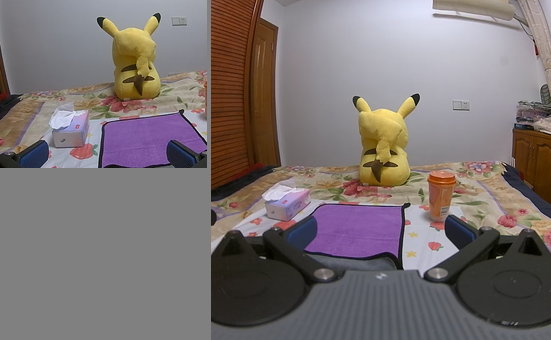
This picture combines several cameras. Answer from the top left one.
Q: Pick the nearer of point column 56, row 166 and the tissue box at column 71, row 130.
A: point column 56, row 166
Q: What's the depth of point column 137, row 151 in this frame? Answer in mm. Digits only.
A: 451
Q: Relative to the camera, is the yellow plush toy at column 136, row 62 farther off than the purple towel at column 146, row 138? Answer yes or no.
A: Yes.
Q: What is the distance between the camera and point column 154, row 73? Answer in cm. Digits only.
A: 90.3
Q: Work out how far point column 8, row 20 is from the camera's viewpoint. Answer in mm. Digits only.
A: 1772
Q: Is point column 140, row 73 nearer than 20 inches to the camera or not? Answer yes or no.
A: No.
